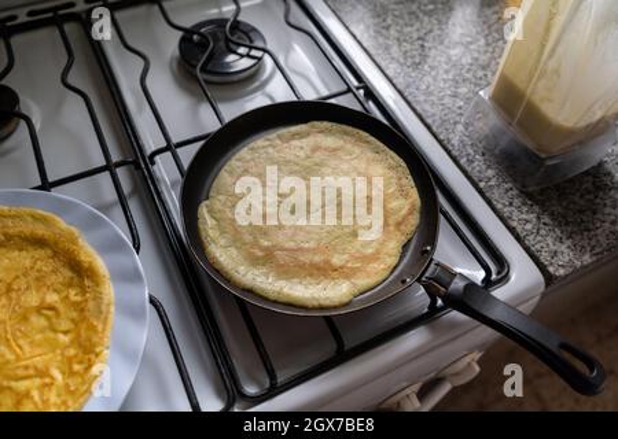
<question>The stove burner near (223,51) or the golden brown crepe near (311,246), which one's closer?</question>
<answer>golden brown crepe</answer>
<question>Looking at this photo, what's the depth of the point at (600,34) in cm? Digits only.</question>
<answer>72.3</answer>
<question>Need to know the nearer one: the point at (324,354) or the point at (422,88).</question>
<answer>point at (324,354)</answer>
<question>Find the distance between the frying pan handle and the camera. I need it in cm. Digits only.</question>
<answer>68.5</answer>
<question>I'd like the distance from the camera to the black frying pan. I need it in cm. Digits only.</question>
<answer>76.8</answer>
